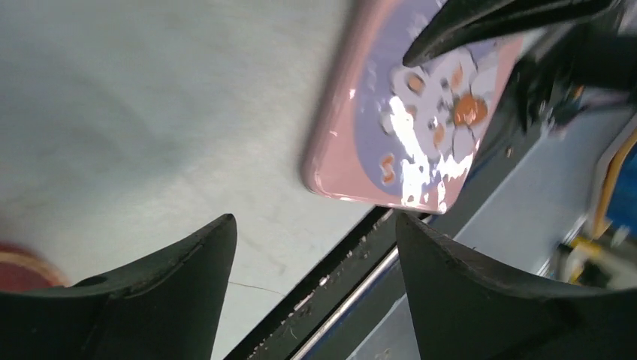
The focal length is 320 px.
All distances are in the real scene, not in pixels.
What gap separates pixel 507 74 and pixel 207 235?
0.302 metres

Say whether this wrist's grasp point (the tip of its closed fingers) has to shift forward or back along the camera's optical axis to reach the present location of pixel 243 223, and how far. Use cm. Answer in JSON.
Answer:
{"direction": "forward", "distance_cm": 5.5}

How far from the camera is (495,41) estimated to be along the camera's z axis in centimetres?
26.6

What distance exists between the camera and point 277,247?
22.9 centimetres

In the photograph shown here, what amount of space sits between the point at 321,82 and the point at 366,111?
36 mm

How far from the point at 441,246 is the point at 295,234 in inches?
5.76

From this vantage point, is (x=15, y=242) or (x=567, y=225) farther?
(x=567, y=225)

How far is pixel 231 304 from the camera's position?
223 millimetres

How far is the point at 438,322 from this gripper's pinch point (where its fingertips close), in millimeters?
69

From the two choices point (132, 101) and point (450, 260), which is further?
point (132, 101)

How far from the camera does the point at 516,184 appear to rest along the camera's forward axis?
16.42 inches

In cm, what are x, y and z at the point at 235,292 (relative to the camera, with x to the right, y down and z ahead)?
(-5.9, 7.7, 22.1)

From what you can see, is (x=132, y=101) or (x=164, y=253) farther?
(x=132, y=101)

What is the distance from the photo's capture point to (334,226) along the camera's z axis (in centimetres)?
25.4

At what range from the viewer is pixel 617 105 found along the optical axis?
483 mm

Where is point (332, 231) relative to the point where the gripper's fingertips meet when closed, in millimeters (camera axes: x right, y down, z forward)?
(12, 22, 105)

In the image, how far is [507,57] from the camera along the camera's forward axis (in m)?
0.284

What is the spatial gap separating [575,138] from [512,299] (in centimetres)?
55.3

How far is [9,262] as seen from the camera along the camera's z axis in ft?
0.441

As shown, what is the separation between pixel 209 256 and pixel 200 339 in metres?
0.026

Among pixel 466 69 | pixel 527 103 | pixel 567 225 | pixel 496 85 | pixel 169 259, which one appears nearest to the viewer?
pixel 169 259

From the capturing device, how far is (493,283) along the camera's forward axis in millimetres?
71

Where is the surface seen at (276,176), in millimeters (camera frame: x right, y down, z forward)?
(-28, -3, 206)

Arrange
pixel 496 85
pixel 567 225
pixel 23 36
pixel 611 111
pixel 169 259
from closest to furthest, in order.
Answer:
pixel 169 259, pixel 23 36, pixel 496 85, pixel 611 111, pixel 567 225

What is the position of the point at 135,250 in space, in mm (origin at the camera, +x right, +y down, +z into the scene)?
(-99, 37, 171)

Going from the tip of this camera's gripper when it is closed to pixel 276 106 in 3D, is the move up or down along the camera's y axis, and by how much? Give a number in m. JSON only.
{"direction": "up", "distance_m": 0.061}

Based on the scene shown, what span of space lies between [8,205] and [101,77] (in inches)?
2.59
